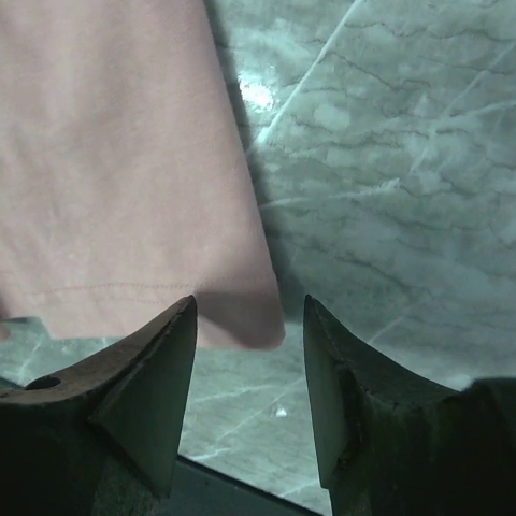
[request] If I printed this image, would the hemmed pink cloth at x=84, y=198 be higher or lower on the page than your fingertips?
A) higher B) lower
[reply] A
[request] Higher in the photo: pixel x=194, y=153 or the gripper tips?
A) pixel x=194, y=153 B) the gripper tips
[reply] A
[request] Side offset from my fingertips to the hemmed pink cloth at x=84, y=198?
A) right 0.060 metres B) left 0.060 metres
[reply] B
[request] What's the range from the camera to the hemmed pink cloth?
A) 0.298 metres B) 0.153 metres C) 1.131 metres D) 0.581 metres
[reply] B
